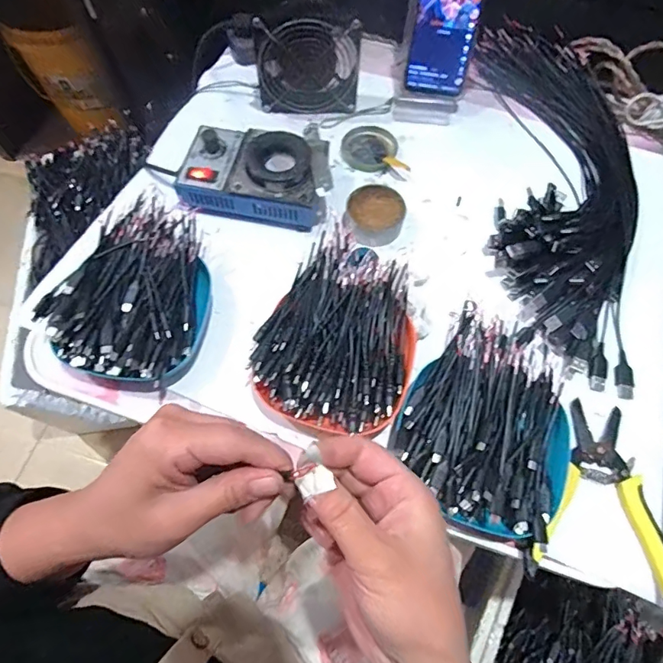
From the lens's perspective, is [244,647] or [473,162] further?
[473,162]

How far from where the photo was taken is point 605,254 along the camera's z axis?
1.537ft

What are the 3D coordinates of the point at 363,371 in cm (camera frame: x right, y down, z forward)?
(2.8, 3.5, 40.6)

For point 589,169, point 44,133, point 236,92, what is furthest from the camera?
point 44,133

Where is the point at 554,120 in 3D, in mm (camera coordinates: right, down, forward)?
(282, -266, 588)

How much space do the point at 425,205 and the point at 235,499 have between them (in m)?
0.402

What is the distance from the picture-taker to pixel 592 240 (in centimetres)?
47.0

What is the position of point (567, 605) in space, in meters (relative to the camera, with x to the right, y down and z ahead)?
(0.288, 0.335, 0.571)

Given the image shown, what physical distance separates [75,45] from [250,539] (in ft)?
3.565

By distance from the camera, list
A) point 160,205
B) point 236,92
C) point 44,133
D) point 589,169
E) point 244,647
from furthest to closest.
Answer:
point 44,133
point 236,92
point 589,169
point 160,205
point 244,647

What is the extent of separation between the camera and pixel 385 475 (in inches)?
10.31

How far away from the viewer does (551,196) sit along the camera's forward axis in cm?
50.7

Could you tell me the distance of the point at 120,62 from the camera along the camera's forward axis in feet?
3.523

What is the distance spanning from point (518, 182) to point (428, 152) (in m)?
0.112

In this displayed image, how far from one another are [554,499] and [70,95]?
1.319 metres

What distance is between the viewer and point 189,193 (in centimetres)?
48.8

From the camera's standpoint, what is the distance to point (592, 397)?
43.3 centimetres

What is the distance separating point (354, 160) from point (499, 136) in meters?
0.185

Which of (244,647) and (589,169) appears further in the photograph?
(589,169)

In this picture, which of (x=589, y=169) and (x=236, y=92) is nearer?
(x=589, y=169)

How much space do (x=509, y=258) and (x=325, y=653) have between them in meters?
0.400

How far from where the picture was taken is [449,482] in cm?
36.5

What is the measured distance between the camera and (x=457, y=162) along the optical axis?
0.558 m
